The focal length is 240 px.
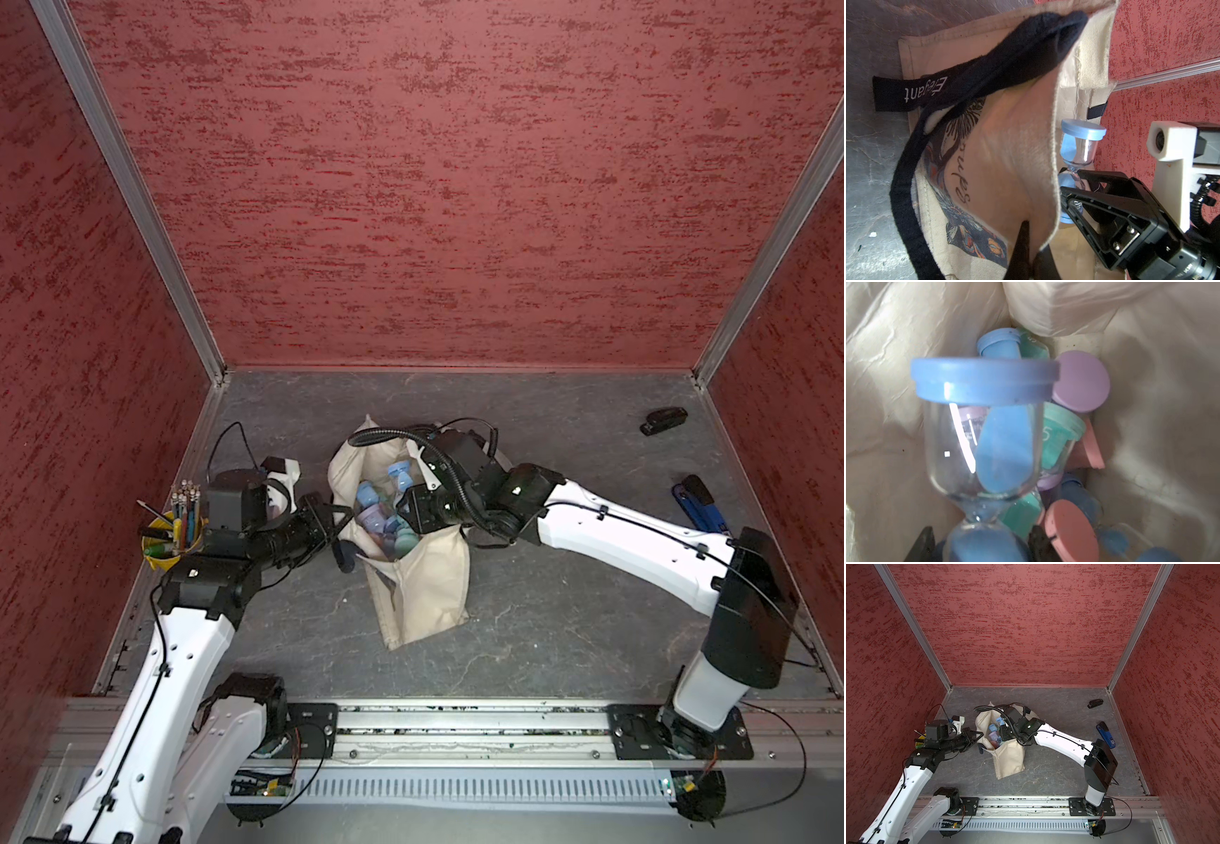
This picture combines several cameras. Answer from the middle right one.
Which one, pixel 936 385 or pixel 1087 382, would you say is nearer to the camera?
pixel 936 385

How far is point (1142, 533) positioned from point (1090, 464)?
6.1 cm

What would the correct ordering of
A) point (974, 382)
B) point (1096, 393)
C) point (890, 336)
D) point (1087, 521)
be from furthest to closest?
point (1087, 521) → point (1096, 393) → point (890, 336) → point (974, 382)

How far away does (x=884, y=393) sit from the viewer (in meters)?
0.132

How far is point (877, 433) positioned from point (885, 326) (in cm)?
6.7

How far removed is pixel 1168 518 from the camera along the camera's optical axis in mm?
216

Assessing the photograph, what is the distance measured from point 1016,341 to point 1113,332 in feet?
0.340

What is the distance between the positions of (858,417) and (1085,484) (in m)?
0.211

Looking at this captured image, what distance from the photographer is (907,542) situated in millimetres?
151

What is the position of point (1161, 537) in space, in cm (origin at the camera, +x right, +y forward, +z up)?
(9.4, 21.5, -8.2)

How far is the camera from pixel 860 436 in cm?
12.7

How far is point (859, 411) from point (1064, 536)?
0.506 ft

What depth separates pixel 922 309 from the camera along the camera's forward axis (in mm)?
120

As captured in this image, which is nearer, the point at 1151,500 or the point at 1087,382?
the point at 1087,382

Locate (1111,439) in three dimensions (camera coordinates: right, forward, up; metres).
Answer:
(0.071, 0.253, -0.015)

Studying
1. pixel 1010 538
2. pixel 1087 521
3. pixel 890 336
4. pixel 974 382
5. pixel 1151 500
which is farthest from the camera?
pixel 1151 500

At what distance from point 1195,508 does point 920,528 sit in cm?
19.9

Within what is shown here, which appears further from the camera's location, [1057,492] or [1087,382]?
[1057,492]

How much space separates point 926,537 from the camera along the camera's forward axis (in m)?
0.083

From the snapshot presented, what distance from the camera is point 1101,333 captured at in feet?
0.875

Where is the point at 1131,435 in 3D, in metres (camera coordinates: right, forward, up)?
(0.086, 0.247, -0.011)

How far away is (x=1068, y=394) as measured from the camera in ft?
0.576

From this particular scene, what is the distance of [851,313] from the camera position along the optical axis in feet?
0.297
